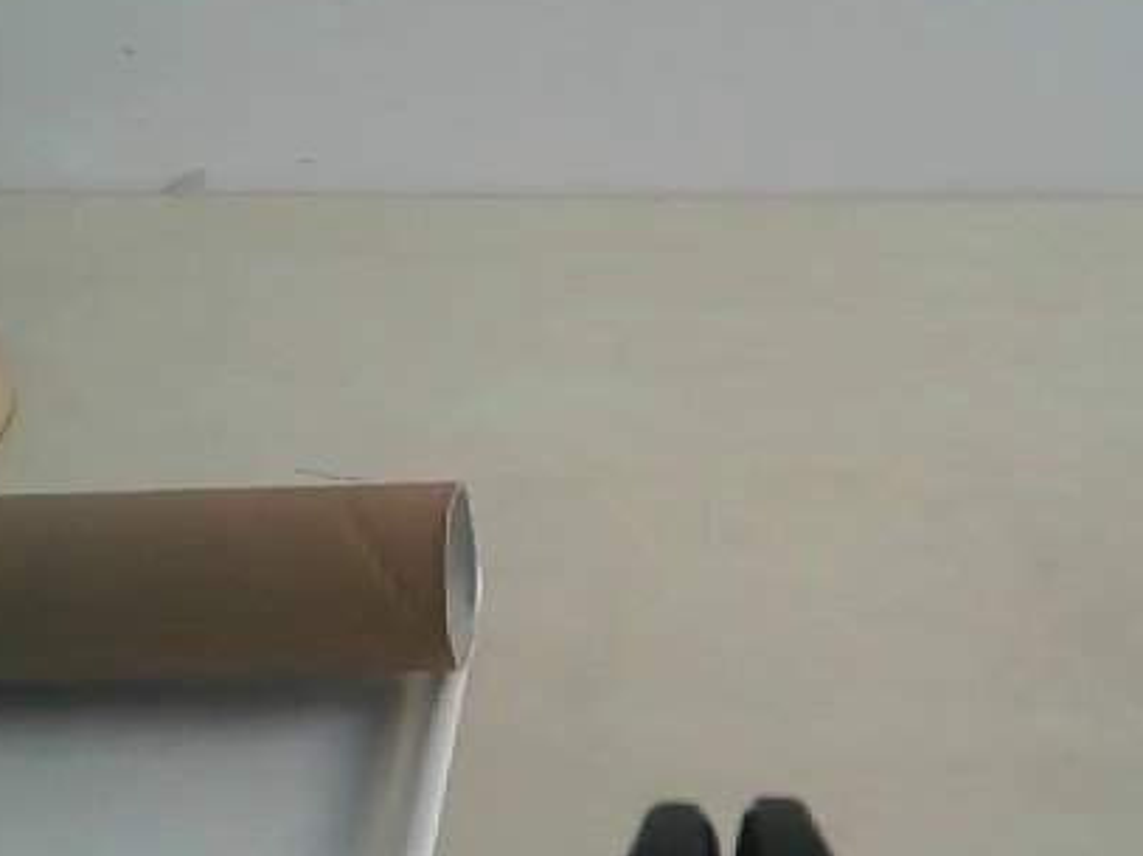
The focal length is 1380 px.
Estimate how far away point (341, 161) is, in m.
0.644
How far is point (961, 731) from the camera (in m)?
0.378
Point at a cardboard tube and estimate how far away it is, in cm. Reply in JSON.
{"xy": [285, 576], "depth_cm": 34.4}
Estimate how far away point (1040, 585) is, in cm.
43.1
